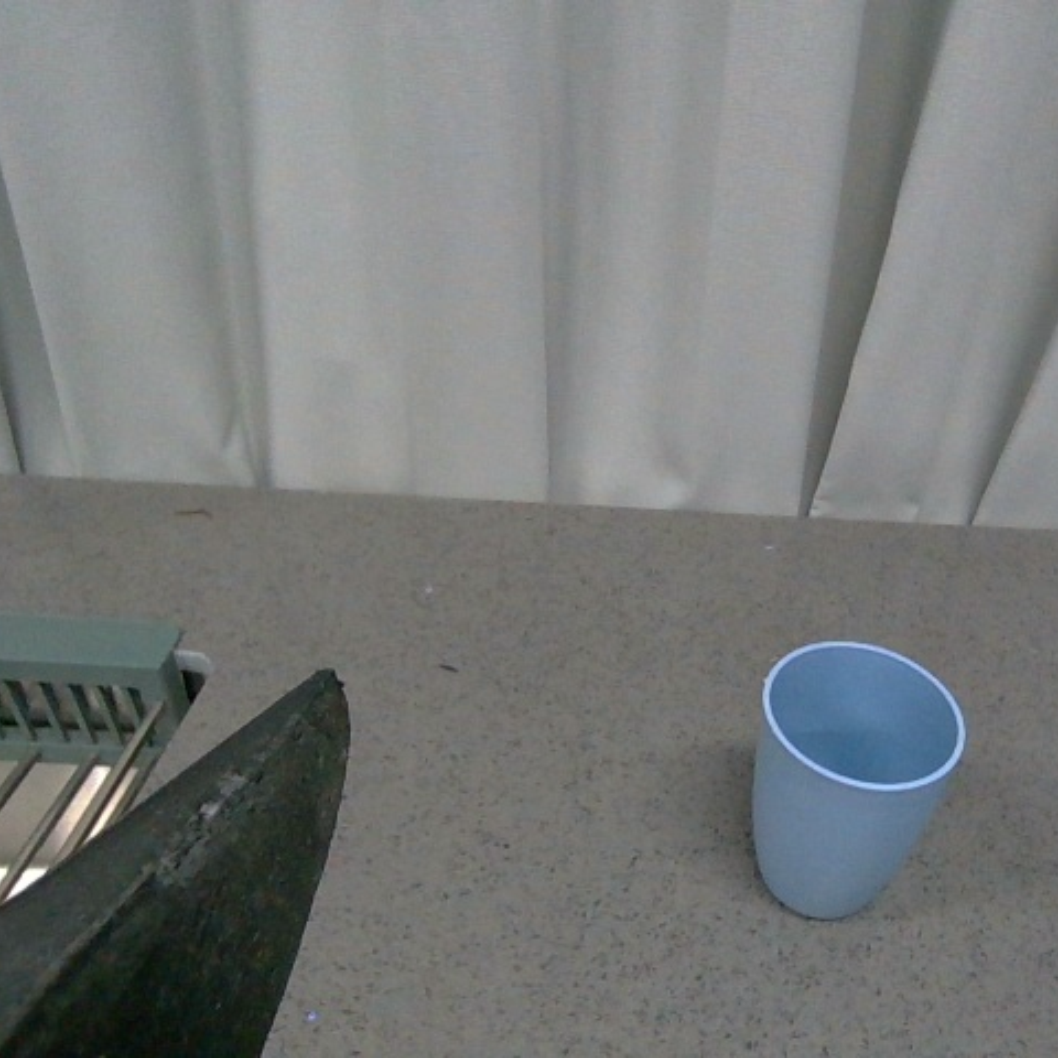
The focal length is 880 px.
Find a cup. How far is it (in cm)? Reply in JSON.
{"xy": [849, 805], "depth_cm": 32.1}
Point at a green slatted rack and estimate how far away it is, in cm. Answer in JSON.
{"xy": [34, 686], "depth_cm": 48.7}
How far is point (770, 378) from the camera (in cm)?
59.7
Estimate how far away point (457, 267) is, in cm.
55.8
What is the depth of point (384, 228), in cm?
54.7
